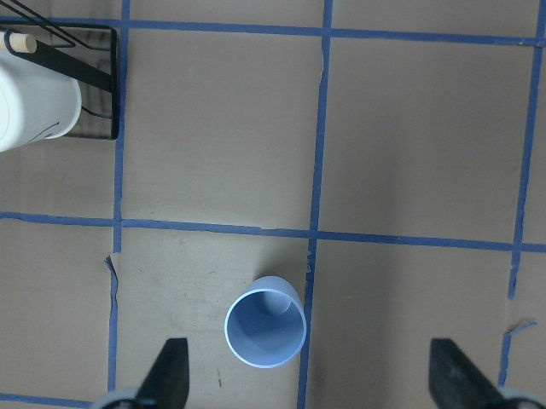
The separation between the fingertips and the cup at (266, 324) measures 32 cm.
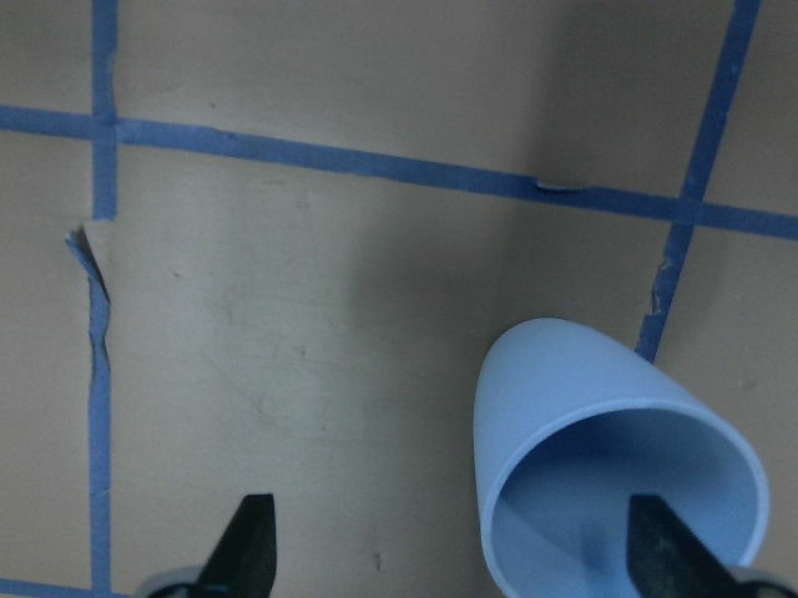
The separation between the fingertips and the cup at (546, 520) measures 7 cm.
